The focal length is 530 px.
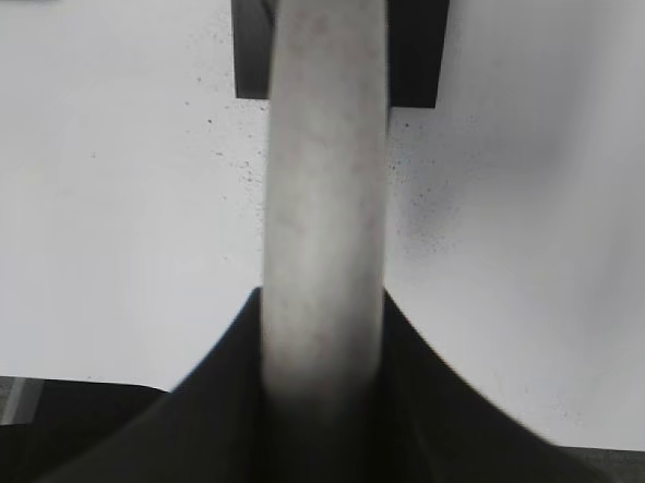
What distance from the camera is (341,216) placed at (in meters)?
0.076

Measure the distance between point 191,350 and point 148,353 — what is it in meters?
0.023

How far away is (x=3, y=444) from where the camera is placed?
0.506m

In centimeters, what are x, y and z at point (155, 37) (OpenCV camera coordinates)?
(-6.4, -7.8, 20.3)

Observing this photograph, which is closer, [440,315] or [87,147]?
[87,147]

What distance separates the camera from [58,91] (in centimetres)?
21.6

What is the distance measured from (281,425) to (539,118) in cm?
17.7

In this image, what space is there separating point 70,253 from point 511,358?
22.1cm

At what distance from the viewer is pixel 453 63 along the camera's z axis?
0.203 metres

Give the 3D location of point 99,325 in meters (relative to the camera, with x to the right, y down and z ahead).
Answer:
(-0.113, 0.042, 0.276)

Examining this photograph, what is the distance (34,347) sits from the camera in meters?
0.285

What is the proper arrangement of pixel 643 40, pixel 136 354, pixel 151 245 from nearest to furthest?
pixel 643 40
pixel 151 245
pixel 136 354

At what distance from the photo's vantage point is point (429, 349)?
0.300ft

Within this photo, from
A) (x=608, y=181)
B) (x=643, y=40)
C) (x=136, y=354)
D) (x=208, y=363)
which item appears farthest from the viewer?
(x=136, y=354)

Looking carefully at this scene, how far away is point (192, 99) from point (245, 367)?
15.6cm

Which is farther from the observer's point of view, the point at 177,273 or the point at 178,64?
the point at 177,273

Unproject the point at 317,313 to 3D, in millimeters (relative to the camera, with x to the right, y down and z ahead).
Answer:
(-1, 11, 79)

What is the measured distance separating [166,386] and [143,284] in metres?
0.066

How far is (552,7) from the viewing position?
0.191 meters

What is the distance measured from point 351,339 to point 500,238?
17.7cm

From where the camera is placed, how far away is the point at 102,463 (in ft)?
0.202

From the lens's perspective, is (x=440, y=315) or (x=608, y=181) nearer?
(x=608, y=181)

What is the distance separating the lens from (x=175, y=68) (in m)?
0.209
